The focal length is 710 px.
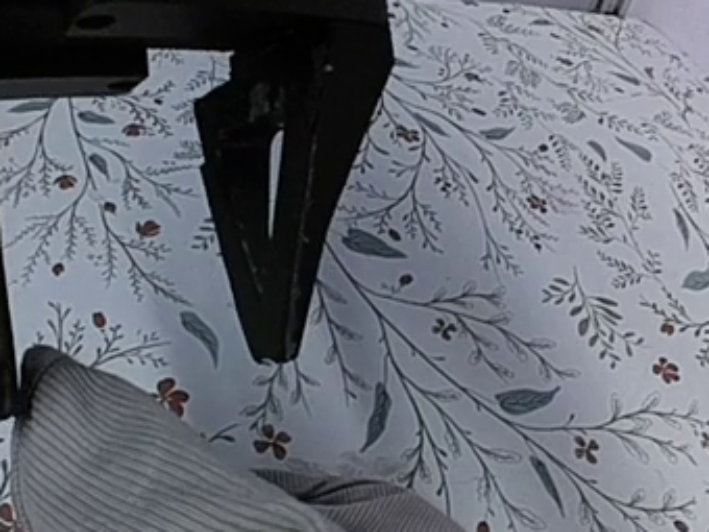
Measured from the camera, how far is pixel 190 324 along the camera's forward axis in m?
0.303

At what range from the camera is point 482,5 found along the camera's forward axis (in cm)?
61.1

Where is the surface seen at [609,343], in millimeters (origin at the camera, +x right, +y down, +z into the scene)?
(132, 39, 349)

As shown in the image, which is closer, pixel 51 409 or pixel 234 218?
pixel 51 409

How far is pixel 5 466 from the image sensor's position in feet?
0.782

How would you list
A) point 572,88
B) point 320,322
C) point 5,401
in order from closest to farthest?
1. point 5,401
2. point 320,322
3. point 572,88

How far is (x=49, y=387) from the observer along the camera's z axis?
0.128m

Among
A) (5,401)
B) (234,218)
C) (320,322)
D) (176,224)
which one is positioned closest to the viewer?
(5,401)

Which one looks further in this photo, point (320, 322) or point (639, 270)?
point (639, 270)

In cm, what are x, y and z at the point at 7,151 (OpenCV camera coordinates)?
(-19.0, -6.5, 35.5)

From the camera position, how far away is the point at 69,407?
0.416 ft

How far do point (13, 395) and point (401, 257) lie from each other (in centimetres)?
25.2

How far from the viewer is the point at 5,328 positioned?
121 millimetres

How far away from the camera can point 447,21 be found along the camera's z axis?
568 millimetres

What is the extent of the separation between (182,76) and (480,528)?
12.74 inches

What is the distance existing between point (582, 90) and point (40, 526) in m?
0.519

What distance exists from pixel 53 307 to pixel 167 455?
199 millimetres

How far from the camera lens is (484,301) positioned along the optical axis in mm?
350

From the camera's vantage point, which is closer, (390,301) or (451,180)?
(390,301)

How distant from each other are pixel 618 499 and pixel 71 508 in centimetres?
24.4

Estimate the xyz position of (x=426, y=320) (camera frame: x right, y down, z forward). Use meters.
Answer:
(0.034, 0.026, 0.333)

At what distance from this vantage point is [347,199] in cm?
38.2

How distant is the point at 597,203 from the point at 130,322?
29.3 cm
